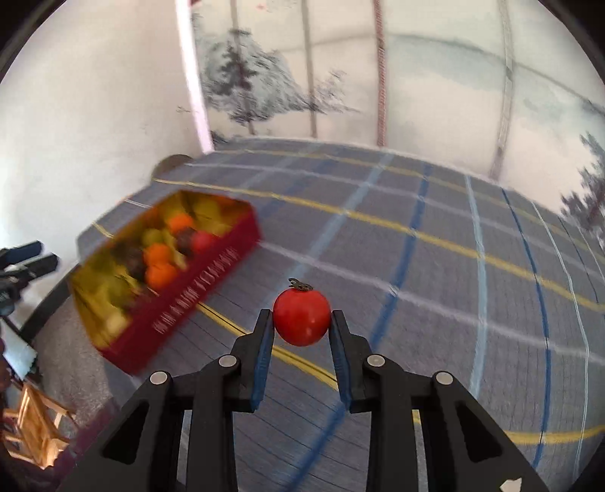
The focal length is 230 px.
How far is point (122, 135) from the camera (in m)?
1.097
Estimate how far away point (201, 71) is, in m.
1.220
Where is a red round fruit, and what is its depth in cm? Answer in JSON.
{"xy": [301, 311], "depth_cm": 10.9}
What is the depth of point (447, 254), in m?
0.250
